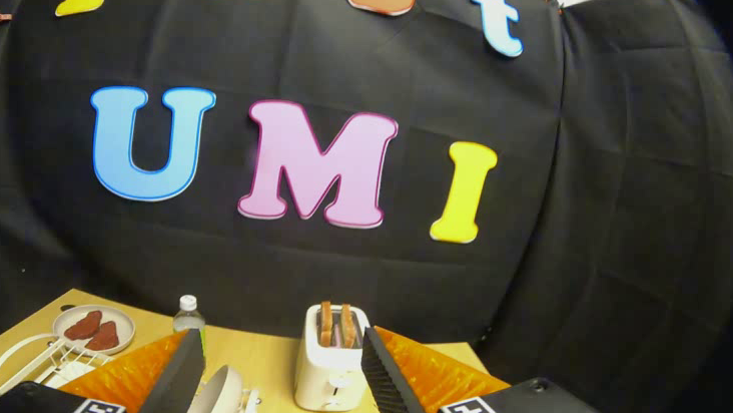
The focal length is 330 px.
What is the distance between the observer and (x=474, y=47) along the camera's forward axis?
80.5 centimetres

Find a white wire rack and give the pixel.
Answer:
(36, 363)

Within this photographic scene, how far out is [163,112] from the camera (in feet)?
2.03

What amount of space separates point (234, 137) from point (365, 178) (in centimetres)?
32.6

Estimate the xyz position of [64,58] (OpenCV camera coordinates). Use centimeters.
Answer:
(-75.9, -46.4, 49.6)

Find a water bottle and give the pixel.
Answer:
[188,316]

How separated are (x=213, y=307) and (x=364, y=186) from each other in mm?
522

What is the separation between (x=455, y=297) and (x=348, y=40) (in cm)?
85.5

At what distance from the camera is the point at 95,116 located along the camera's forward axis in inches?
22.33

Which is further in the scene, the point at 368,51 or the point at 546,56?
the point at 546,56

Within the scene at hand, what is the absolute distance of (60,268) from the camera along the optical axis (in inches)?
24.19

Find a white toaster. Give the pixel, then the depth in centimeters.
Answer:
(329,370), 45.1 centimeters

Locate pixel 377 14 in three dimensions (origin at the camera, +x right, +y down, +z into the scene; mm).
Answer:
(59, -560, 713)

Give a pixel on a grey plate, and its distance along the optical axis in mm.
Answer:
(114, 315), 558 mm

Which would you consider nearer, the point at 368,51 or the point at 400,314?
the point at 368,51

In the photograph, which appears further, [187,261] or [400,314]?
[400,314]

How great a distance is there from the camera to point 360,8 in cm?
69.8

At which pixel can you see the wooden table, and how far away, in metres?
[281, 390], 0.526 metres

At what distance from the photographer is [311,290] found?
80.2cm

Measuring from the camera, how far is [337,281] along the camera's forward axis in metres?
0.82

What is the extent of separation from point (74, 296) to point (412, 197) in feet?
3.10

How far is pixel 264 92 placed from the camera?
0.68 metres
